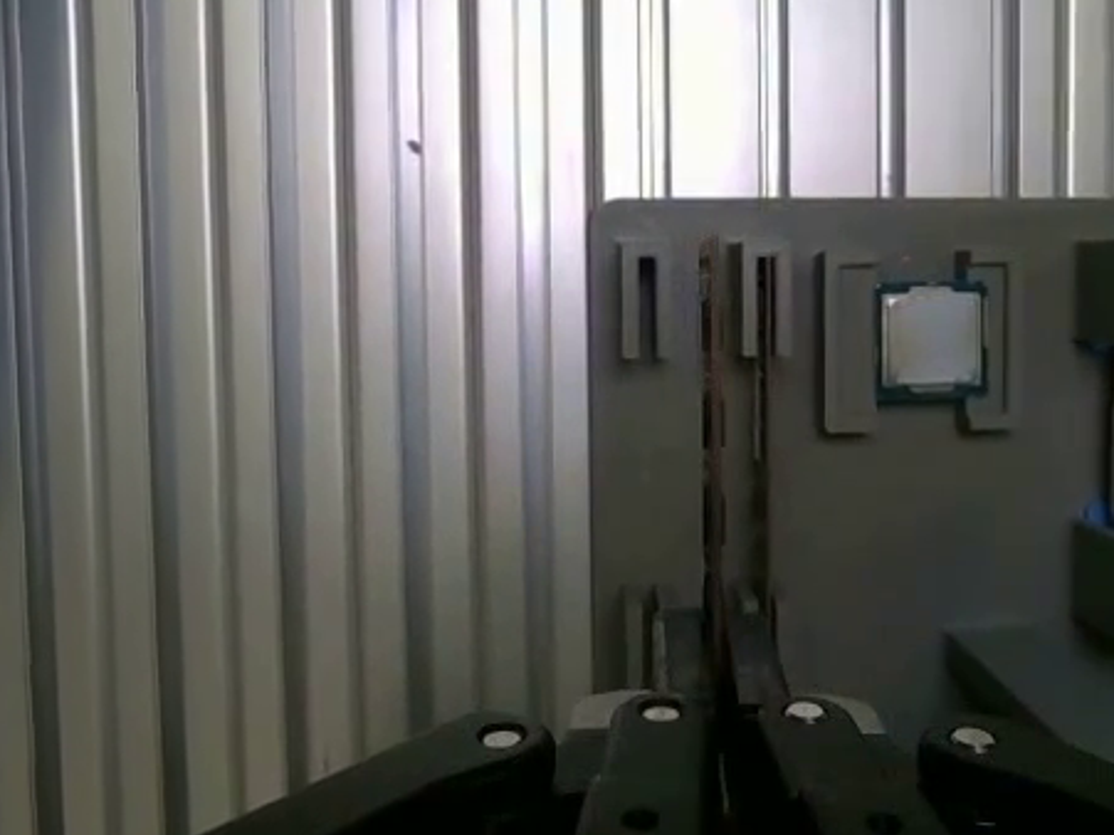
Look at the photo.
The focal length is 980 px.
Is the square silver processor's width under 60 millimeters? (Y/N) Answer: Y
